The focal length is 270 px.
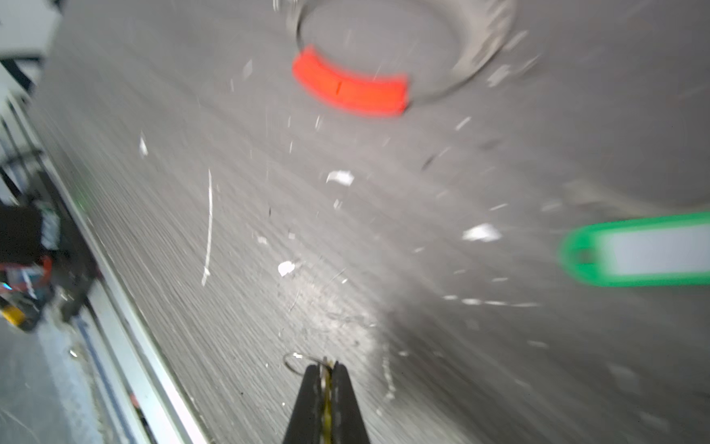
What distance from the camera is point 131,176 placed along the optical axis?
233 millimetres

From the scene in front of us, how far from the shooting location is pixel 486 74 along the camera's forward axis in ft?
0.446

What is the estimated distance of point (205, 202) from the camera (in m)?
0.193

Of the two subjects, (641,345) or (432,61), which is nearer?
(641,345)

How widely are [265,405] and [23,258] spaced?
0.278 meters

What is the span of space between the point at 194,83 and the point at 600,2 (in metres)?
0.252

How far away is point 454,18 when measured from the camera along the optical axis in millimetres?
144

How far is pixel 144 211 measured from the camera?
0.722ft

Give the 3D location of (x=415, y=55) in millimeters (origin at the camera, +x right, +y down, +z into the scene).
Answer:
(31, -83, 149)

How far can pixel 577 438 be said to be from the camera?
0.361 feet

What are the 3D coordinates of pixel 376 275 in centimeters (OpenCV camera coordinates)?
(1.0, 2.6, 14.3)

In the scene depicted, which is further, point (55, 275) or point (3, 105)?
point (3, 105)

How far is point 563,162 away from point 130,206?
311mm

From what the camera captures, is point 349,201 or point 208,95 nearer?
point 349,201

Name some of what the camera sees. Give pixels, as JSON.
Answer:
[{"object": "probably yellow-tagged key", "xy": [327, 413]}]

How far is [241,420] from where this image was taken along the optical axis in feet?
0.527

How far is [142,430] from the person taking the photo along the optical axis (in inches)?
7.45

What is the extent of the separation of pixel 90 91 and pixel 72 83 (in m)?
0.057
